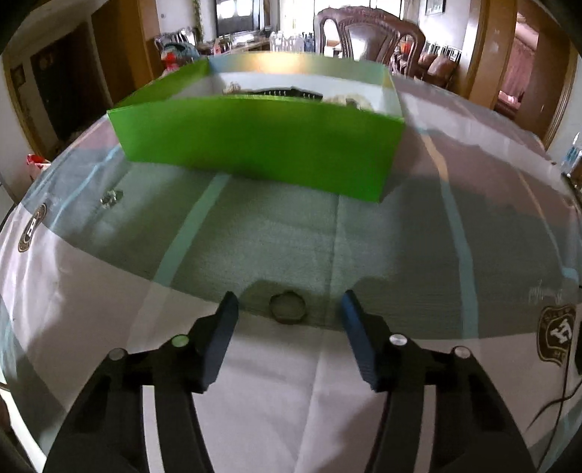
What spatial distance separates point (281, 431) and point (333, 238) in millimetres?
121

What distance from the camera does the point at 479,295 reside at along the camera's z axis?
4.81 inches

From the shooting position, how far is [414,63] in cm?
60.0

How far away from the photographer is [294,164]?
16.3 centimetres

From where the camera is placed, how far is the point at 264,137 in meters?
0.149

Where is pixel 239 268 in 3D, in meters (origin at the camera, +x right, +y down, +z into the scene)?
(-0.032, 0.020, 0.139)

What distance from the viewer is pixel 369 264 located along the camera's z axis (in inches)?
5.54

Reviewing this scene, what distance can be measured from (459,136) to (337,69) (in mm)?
206

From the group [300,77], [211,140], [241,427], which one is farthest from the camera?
[300,77]

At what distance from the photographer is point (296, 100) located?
0.120m

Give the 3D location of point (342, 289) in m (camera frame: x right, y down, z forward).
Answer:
(0.030, 0.031, 0.131)

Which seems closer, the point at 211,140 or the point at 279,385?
the point at 279,385

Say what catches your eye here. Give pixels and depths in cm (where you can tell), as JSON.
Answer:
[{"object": "open green box", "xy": [255, 152], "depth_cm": 16.2}, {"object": "clear beaded bracelet", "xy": [110, 197]}]

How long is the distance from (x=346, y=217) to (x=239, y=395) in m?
0.134

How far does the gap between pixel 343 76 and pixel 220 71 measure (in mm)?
192

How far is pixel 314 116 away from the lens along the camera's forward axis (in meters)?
0.125

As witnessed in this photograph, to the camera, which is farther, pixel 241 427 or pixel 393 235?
pixel 393 235

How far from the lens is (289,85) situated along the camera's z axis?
28.0 centimetres
